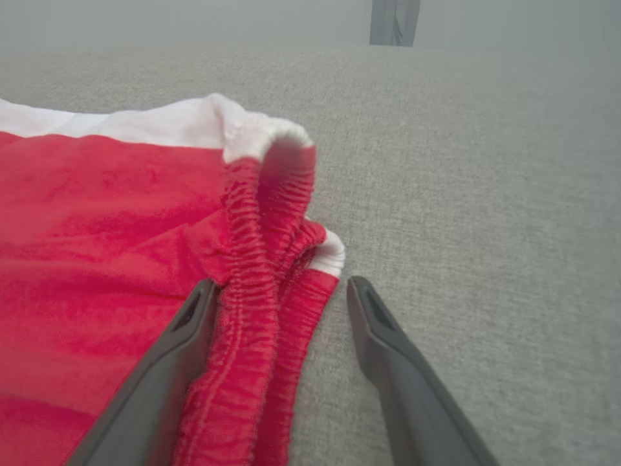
More than 34cm between the camera and the spot at pixel column 372, row 99?
(A) No
(B) Yes
(A)
How far apart are the spot at pixel column 32, row 388 and the spot at pixel column 385, row 393 in real space, point to point?
(A) 19cm
(B) 14cm
(C) 7cm
(D) 10cm
(D)
Tell me the distance from the camera to the spot at pixel column 479, row 370.
(A) 14cm
(B) 4cm
(C) 9cm
(D) 7cm
(C)
depth of the spot at pixel column 267, row 380
(A) 8cm
(B) 14cm
(C) 26cm
(A)
Give the 3D distance separating the spot at pixel column 529, row 81 and the spot at pixel column 372, row 99.
(A) 3cm
(B) 6cm
(C) 10cm
(D) 4cm
(C)
Kindly provide the distance between the spot at pixel column 374, row 267 and the spot at pixel column 479, row 370.
(A) 9cm
(B) 20cm
(C) 4cm
(C)
Please identify which of the spot at pixel column 385, row 393 and the spot at pixel column 374, row 267 is nearest the camera.
(A) the spot at pixel column 374, row 267
(B) the spot at pixel column 385, row 393
(B)
